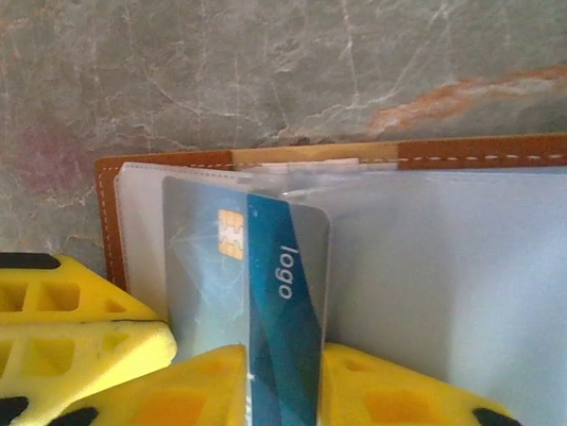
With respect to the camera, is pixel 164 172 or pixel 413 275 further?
pixel 164 172

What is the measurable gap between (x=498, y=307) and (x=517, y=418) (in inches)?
0.74

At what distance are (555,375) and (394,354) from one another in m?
0.03

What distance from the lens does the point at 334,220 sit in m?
0.08

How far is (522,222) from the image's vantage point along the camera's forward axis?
0.06 meters

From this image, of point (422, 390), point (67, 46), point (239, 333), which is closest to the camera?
point (422, 390)

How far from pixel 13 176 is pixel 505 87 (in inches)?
8.34

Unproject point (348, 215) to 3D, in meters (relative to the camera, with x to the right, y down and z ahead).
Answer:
(0.013, 0.000, 0.081)

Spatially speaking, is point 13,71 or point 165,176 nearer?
point 165,176

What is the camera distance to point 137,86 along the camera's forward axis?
13.0cm

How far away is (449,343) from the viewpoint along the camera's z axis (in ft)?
0.24

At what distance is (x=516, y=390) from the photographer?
0.07 m

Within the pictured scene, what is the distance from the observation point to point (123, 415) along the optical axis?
63mm

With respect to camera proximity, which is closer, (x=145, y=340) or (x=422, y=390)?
(x=422, y=390)

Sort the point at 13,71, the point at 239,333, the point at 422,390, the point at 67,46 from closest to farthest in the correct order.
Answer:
the point at 422,390
the point at 239,333
the point at 67,46
the point at 13,71

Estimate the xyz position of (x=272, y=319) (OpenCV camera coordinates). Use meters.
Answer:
(-0.002, 0.023, 0.090)

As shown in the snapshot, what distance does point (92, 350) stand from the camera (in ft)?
0.33

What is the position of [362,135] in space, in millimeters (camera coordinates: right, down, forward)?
(17, -16, 87)

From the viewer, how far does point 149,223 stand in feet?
0.39

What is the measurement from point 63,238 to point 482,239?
0.17 metres

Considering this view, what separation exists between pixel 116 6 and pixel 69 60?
1.38 inches

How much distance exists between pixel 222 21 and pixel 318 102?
3.6 centimetres

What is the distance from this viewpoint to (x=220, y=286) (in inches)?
3.97
